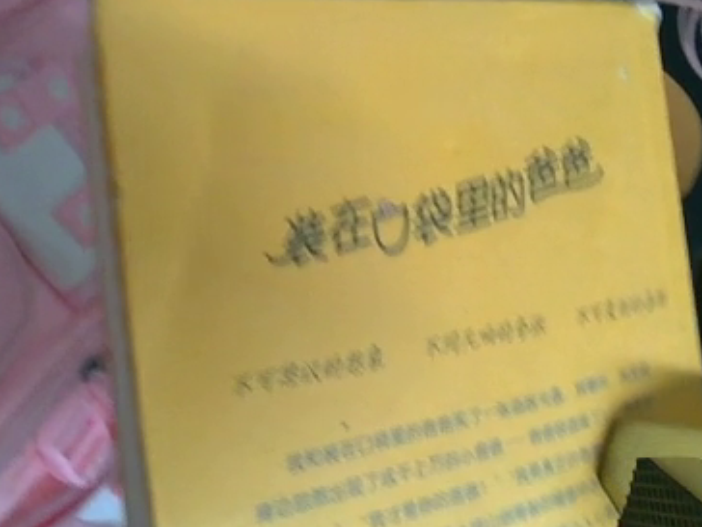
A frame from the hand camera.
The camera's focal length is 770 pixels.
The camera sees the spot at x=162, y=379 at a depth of 128 millimeters.
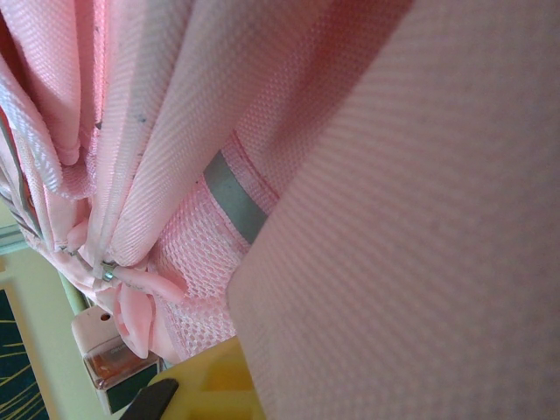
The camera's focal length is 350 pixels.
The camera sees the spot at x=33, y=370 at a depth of 616 millimeters.
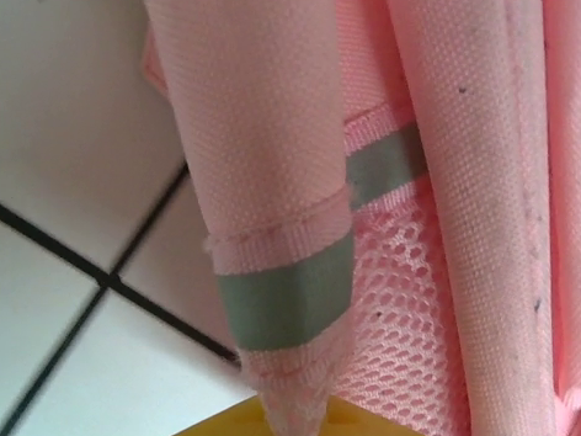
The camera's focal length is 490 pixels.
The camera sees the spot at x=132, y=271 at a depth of 137 millimeters.
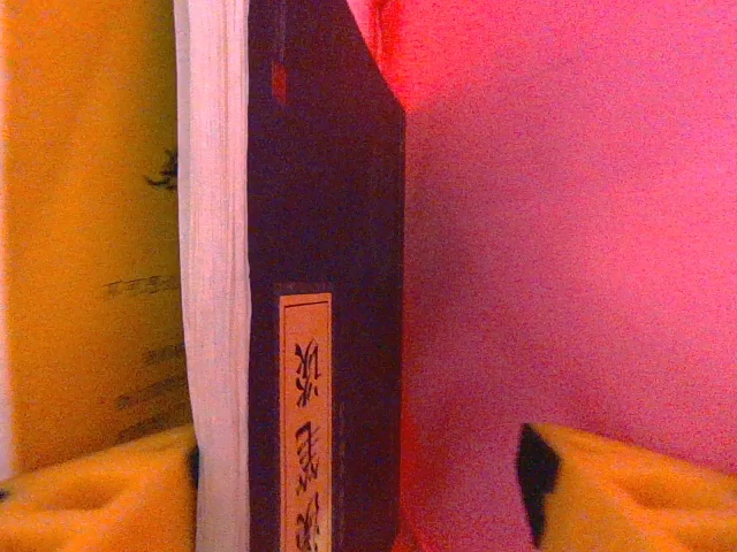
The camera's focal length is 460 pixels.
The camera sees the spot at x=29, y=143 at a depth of 64 millimeters.
